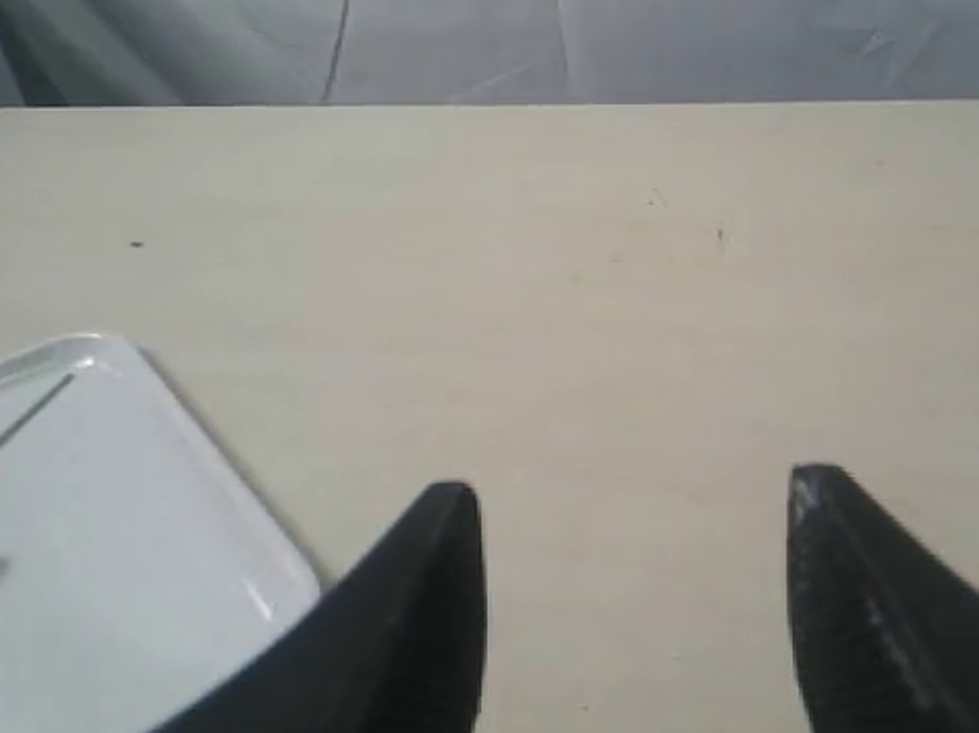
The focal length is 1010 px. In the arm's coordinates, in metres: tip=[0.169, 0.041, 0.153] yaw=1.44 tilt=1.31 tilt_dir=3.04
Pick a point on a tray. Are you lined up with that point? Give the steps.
Tray: pixel (115, 502)
Where the gripper would land if it went straight down: below the picture
Gap right in the picture ≈ -0.206 m
Gap up in the picture ≈ 0.188 m
Picture right, in the arm's axes = (cos(yaw), sin(yaw)) = (cos(1.44), sin(1.44)) = (0.130, 0.991)
Picture up, in the arm's axes = (-sin(yaw), cos(yaw)) = (-0.991, 0.130)
Move = gap right · picture right + gap up · picture up = -0.206 · (0.130, 0.991) + 0.188 · (-0.991, 0.130) = (-0.213, -0.180) m
Goal = tip + move = (0.169, 0.041) + (-0.213, -0.180) = (-0.044, -0.139) m
Distance to move = √((-0.213)² + (-0.180)²) = 0.279 m
Lined up (within 0.02 m)? 0.279 ≥ 0.02, so no
